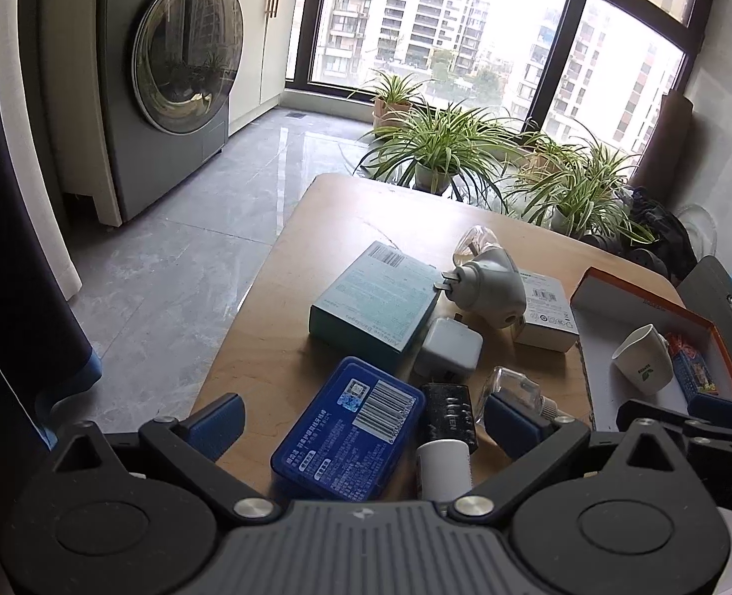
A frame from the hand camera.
depth reading for the point at 416,219 ... 41.5 centimeters
depth of the point at 304,427 ... 18.8 centimeters
the point at 163,424 distance to camera ... 8.9 centimeters
the point at 320,274 z-depth ... 32.3 centimeters
direct distance the point at 320,274–the point at 597,44 ... 193.3 centimeters
lens-to-point at 342,101 distance ... 168.4 centimeters
